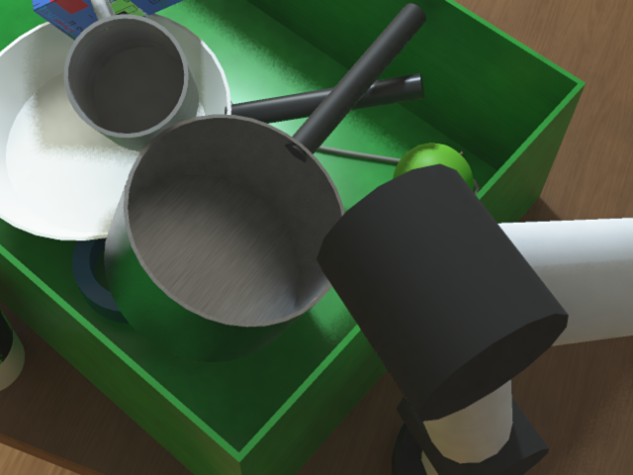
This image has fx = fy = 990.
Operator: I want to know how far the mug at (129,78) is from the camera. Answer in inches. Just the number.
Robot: 31.9
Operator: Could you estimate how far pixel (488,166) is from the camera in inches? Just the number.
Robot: 36.8
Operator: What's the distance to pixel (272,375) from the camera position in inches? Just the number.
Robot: 32.7
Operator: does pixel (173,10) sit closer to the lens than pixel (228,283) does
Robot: No.
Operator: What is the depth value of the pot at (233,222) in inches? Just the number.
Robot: 32.3
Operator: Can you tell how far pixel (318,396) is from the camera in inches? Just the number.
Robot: 27.2
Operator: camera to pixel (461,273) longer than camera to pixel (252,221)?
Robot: No.
